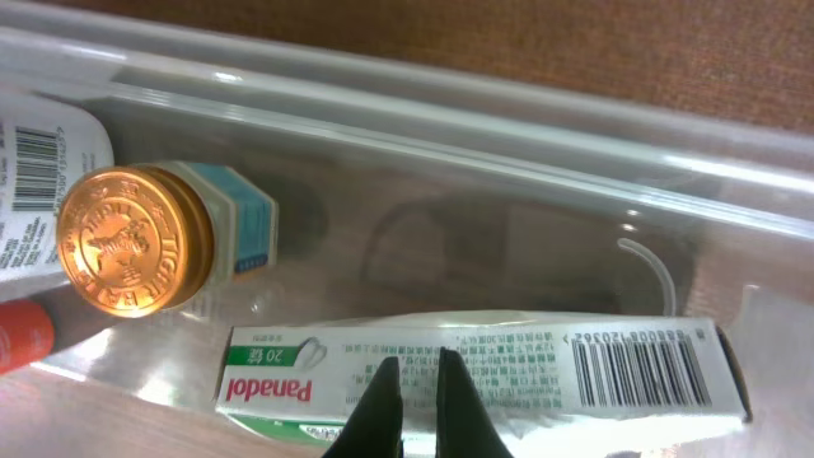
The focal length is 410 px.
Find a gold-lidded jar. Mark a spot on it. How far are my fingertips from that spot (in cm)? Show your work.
Where the fingertips would meet: pixel (402, 379), depth ≈ 9.5 cm
Gold-lidded jar: pixel (134, 224), depth ≈ 10.3 cm
Forward = object depth − fingertip depth = 10.3 − 9.5 = 0.8 cm
Right of the fingertips ≈ -6.8 cm
Down from the fingertips ≈ -3.6 cm
Distance = √(forward² + right² + down²) = √(0.8² + (-6.8)² + (-3.6)²) = 7.7 cm
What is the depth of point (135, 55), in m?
0.16
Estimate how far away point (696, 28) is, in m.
0.13
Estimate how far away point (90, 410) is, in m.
0.18
